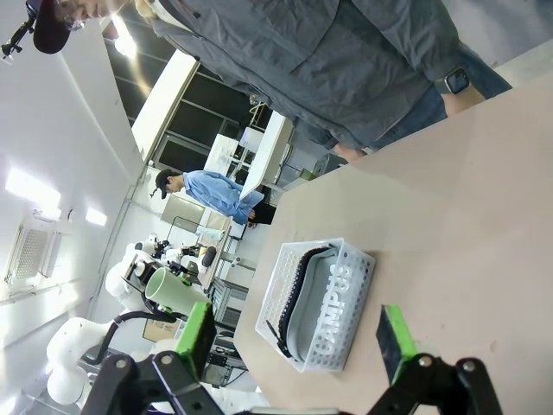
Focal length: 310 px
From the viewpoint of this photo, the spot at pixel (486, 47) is 110.7 cm away.
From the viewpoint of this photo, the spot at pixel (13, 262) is 229.8 cm away.
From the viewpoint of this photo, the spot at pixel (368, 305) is 48.6 cm away.
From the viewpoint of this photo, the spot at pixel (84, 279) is 476.9 cm away.
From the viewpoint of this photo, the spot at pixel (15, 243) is 229.9 cm away.
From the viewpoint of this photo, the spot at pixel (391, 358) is 11.0 cm away.
